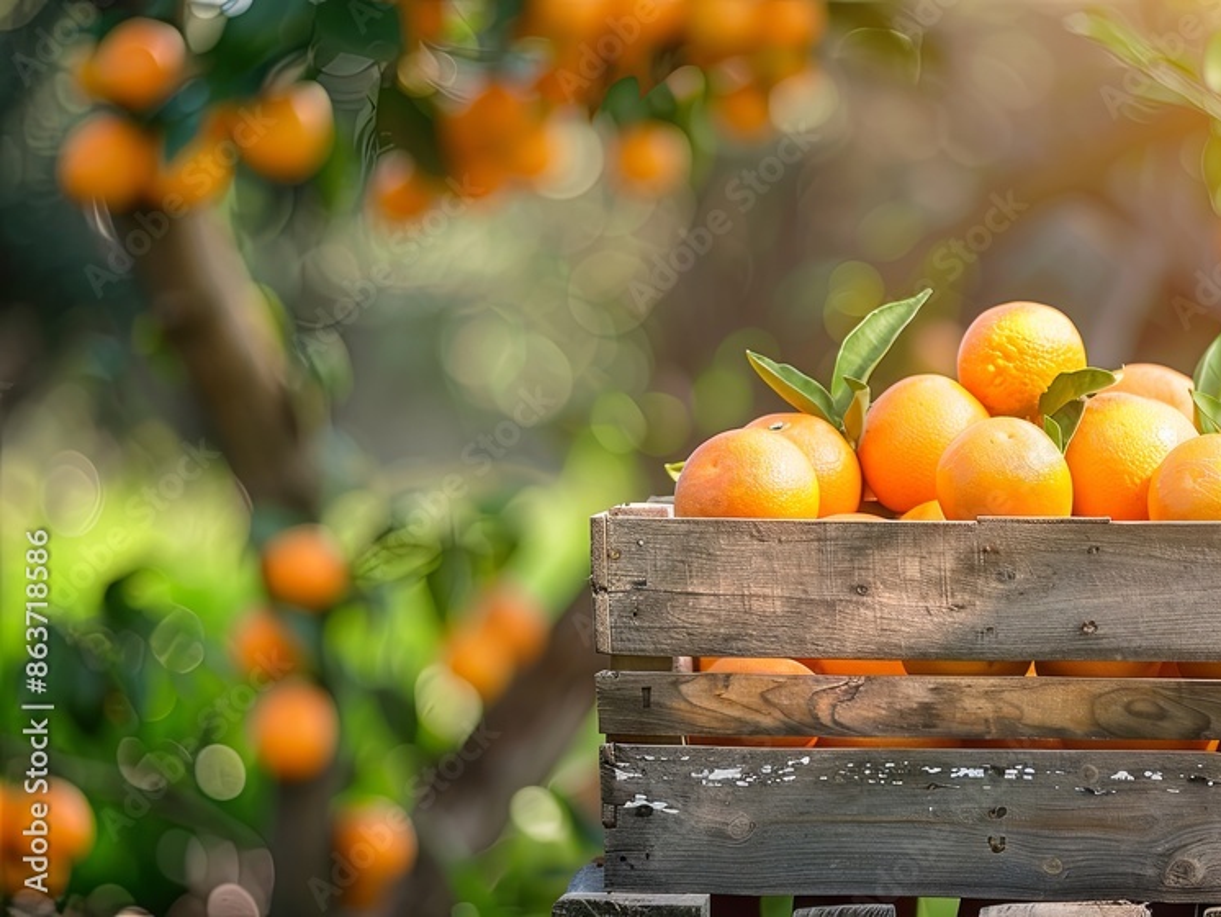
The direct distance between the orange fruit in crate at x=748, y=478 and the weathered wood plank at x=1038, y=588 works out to 0.15 meters.
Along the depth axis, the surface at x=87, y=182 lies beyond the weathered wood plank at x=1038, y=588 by 0.53 meters.
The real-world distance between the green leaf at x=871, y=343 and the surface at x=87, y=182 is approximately 0.70 meters.
